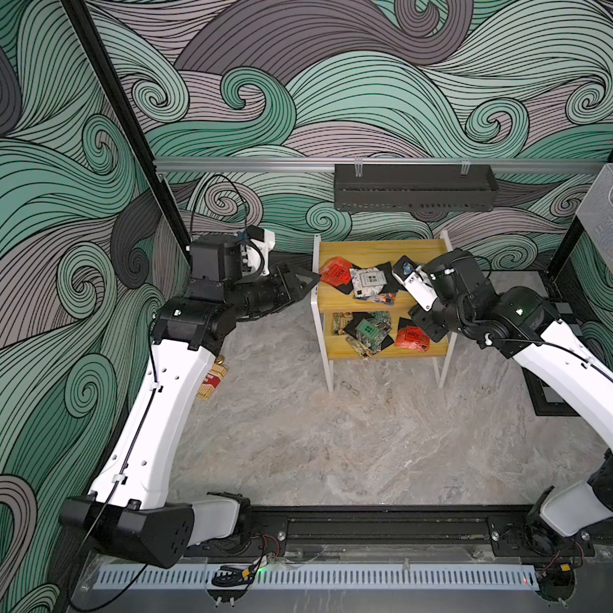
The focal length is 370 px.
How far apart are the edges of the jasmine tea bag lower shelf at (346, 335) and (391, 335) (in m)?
0.106
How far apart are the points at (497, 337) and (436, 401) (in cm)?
53.1
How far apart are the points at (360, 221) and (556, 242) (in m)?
0.633
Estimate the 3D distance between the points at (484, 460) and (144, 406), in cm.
72.2
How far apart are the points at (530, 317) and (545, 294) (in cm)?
83.4
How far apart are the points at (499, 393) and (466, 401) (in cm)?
9.5
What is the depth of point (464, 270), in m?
0.487
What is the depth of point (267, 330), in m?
1.095
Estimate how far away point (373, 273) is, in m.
0.756
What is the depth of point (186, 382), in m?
0.434
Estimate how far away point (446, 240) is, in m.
0.800
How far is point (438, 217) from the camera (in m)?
1.134
